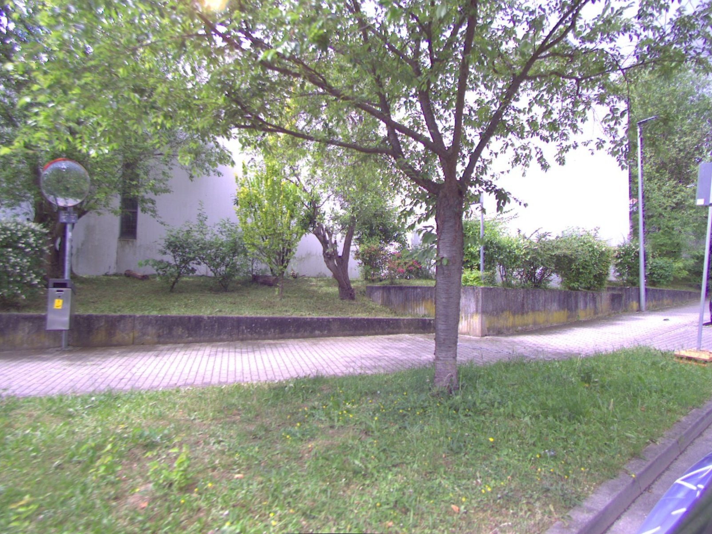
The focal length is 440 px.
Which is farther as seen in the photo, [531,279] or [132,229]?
[132,229]

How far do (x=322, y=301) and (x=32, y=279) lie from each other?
5.96 meters

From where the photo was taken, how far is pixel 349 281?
1364 centimetres

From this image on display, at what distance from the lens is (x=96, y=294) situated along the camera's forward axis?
973 centimetres

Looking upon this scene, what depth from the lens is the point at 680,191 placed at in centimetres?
2030

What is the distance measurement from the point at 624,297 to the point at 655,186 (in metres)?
8.79

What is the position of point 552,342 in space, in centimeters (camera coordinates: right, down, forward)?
(360, 134, 832)

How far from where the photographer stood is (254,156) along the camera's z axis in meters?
5.39

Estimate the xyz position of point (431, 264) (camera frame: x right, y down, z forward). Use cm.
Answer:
(229, -6, 1357)

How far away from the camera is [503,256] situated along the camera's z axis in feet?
31.9

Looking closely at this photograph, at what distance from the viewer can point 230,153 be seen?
3854 mm

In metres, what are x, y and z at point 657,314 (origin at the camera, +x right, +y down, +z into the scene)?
(8.69, 1.33, 13.17)

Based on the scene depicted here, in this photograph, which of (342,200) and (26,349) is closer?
(26,349)

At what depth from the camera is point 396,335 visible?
905 centimetres

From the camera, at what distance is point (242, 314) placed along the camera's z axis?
341 inches

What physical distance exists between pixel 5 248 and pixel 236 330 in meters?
4.57

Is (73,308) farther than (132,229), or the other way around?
(132,229)

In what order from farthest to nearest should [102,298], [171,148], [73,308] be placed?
[102,298], [73,308], [171,148]

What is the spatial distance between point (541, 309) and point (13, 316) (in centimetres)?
1101

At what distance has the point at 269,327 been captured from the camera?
8.73 m

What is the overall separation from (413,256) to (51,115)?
3.81m

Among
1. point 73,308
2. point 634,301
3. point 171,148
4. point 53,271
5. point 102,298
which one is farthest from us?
point 634,301

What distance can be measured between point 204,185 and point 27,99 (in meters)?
13.3
